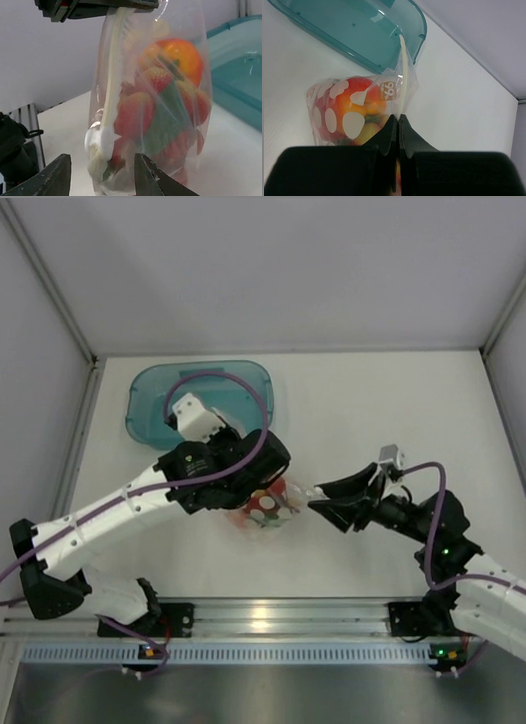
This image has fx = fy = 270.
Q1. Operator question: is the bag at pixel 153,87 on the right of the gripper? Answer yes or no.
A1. Yes.

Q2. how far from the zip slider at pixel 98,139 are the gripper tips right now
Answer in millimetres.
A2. 29 mm.

